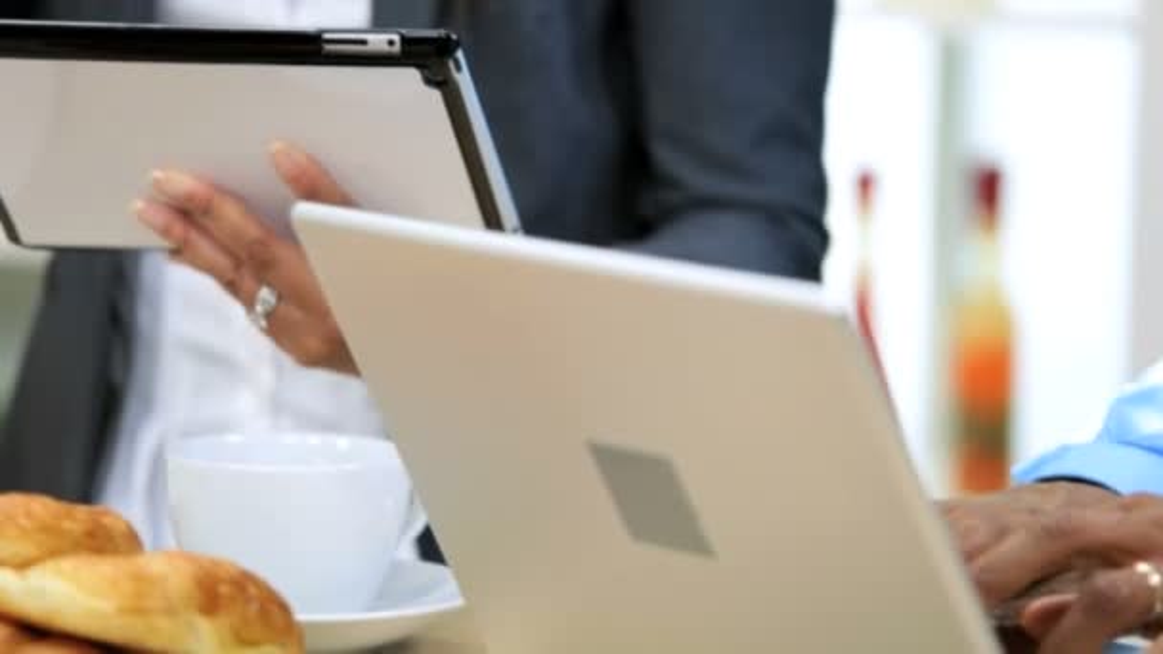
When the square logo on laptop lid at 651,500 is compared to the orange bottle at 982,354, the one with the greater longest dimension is the orange bottle.
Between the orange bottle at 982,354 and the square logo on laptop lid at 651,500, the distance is 1.5 m.
